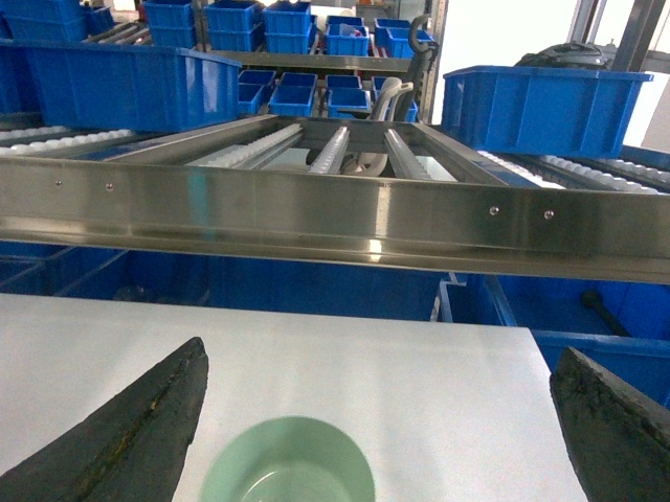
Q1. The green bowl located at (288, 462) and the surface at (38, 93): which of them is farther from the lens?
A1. surface at (38, 93)

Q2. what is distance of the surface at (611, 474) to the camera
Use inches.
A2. 3.3

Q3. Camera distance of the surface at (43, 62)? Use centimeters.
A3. 88.5

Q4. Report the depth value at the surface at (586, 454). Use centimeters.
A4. 8.9

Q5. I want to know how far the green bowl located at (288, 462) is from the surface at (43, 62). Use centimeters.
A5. 99.3

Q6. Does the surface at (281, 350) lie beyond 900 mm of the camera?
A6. nope

